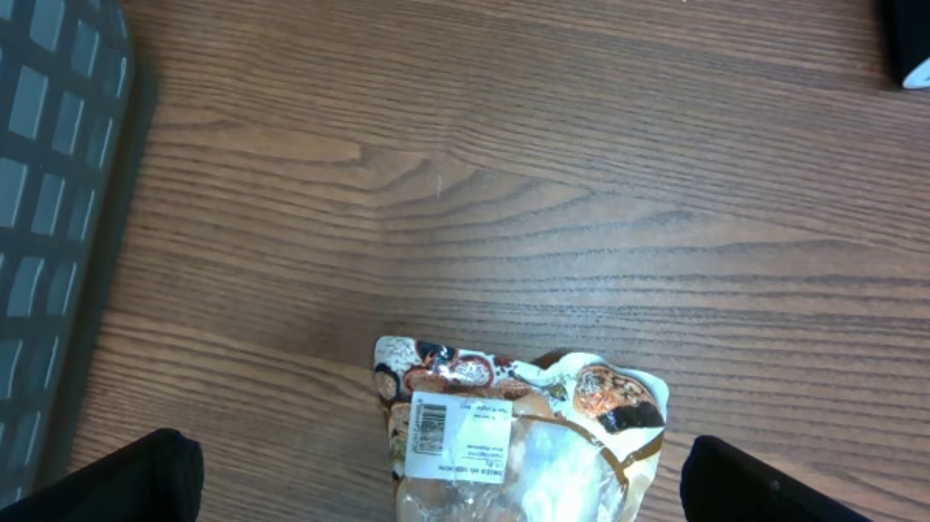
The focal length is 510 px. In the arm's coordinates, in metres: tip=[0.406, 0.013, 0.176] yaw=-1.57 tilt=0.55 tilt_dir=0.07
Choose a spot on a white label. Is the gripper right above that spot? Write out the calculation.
White label: at (458, 426)
Spot straight below the gripper: (447, 379)
Gap right in the image: about 0.006 m
Gap up in the image: about -0.021 m
Image right, in the arm's axes = (cos(yaw), sin(yaw)) = (cos(-1.57), sin(-1.57)) = (0.001, -1.000)
Image up, in the arm's axes = (-sin(yaw), cos(yaw)) = (1.000, 0.001)
Move = gap right * image right + gap up * image up = 0.006 * (0.001, -1.000) + (-0.021) * (1.000, 0.001) = (-0.021, -0.006) m
Target = tip + move = (0.406, 0.013) + (-0.021, -0.006) = (0.385, 0.007) m
Distance to move = sqrt((-0.021)^2 + (-0.006)^2) = 0.022 m
Lined up (within 0.02 m)? 0.022 >= 0.02, so no
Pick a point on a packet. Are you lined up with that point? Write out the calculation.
Packet: at (523, 441)
Spot straight below the gripper: (447, 379)
Gap right in the image: about 0.038 m
Gap up in the image: about -0.030 m
Image right, in the arm's axes = (cos(yaw), sin(yaw)) = (cos(-1.57), sin(-1.57)) = (0.001, -1.000)
Image up, in the arm's axes = (-sin(yaw), cos(yaw)) = (1.000, 0.001)
Move = gap right * image right + gap up * image up = 0.038 * (0.001, -1.000) + (-0.030) * (1.000, 0.001) = (-0.030, -0.038) m
Target = tip + move = (0.406, 0.013) + (-0.030, -0.038) = (0.376, -0.025) m
Distance to move = sqrt((-0.030)^2 + (-0.038)^2) = 0.048 m
Lined up (within 0.02 m)? 0.048 >= 0.02, so no
